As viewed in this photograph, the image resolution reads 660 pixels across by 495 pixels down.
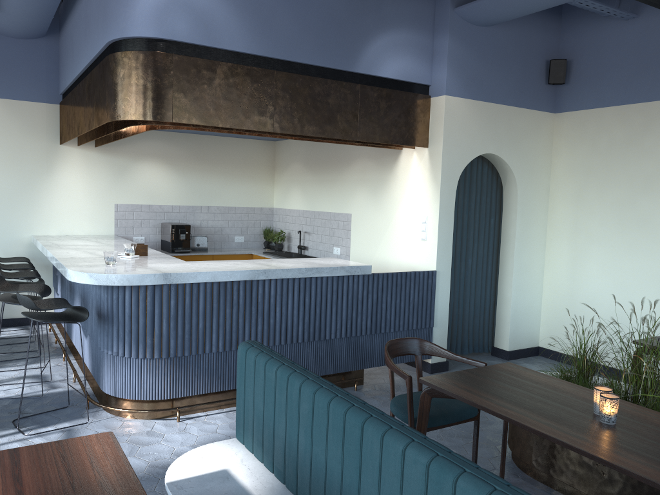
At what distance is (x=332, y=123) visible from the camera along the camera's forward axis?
5.00 m

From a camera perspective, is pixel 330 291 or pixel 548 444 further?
pixel 330 291

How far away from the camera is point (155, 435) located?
396 centimetres

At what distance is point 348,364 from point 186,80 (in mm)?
2716

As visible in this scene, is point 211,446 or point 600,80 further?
point 600,80

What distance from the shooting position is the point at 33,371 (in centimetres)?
522

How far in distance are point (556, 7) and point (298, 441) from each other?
561 cm

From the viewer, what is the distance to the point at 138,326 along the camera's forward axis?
4158mm

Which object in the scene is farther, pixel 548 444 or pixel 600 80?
pixel 600 80

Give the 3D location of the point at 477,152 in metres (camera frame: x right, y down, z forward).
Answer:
(1.46, -0.94, 5.66)

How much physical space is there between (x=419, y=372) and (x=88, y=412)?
2.51 m

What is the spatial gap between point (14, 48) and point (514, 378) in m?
6.56

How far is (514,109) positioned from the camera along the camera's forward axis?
5877mm

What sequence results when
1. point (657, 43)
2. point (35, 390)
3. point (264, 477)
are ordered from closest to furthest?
point (264, 477) → point (35, 390) → point (657, 43)

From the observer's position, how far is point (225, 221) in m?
8.15

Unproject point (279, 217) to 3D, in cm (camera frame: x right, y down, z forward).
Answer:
(-74, -44, 837)

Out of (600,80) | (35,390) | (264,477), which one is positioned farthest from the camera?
(600,80)

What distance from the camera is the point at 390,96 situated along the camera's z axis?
5290mm

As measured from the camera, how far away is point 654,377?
3.31 metres

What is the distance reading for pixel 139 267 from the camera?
14.2 feet

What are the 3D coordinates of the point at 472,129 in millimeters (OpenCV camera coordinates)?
(1391, -1157, 5594)

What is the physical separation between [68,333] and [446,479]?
5.34 meters

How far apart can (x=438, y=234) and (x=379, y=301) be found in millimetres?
918
